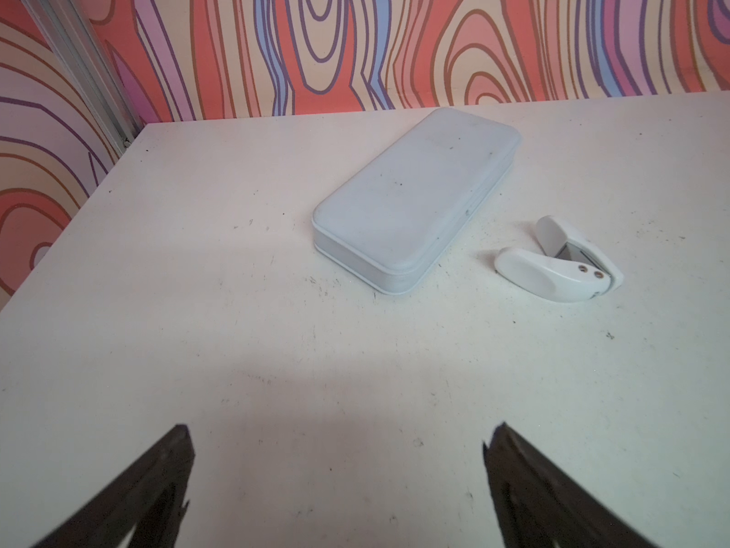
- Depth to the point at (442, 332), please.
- 19.8 centimeters
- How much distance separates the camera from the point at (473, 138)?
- 27.8 centimeters
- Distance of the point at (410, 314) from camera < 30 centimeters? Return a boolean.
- true
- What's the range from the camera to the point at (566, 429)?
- 16.6 centimeters
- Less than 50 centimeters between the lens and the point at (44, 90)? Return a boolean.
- true
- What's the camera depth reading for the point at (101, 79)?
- 33.7 centimeters
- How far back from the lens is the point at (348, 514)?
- 14.1 centimeters
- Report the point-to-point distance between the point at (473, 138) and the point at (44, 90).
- 43.9 centimeters
